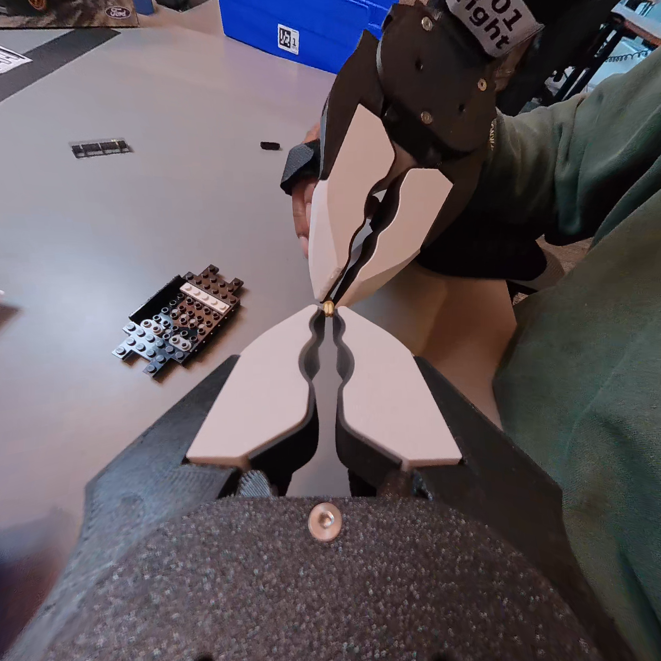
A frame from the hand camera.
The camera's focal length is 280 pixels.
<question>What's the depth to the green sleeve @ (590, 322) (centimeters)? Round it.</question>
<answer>roughly 19 cm</answer>
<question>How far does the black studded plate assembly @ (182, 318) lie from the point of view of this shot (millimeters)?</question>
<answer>roughly 206 mm</answer>
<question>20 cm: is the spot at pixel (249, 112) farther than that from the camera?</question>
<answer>yes</answer>
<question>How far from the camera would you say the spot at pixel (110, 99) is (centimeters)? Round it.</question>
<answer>roughly 33 cm</answer>
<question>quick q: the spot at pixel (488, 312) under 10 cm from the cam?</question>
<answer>no</answer>
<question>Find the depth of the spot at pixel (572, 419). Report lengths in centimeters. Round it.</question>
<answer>roughly 18 cm</answer>
